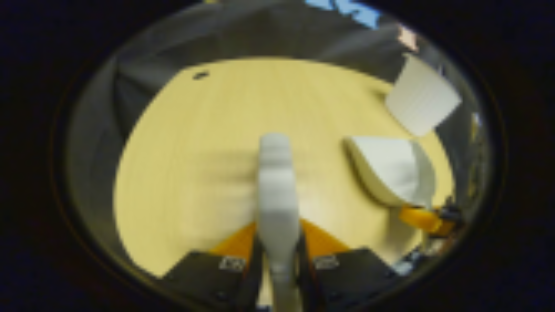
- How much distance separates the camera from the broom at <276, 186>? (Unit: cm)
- approximately 12.3 cm
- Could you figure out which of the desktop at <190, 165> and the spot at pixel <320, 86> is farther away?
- the spot at pixel <320, 86>
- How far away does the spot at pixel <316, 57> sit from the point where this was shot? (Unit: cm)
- approximately 46.7 cm
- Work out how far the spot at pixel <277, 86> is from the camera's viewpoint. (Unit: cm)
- approximately 31.4 cm
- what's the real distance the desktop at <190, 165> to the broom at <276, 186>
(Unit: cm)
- approximately 16.3 cm
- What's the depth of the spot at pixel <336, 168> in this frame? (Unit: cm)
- approximately 21.6 cm
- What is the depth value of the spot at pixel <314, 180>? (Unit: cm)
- approximately 20.4 cm
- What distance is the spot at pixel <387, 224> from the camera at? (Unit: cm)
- approximately 16.6 cm
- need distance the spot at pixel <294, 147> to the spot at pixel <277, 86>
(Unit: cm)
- approximately 20.3 cm
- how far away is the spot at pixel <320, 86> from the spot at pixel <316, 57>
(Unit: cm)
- approximately 31.2 cm
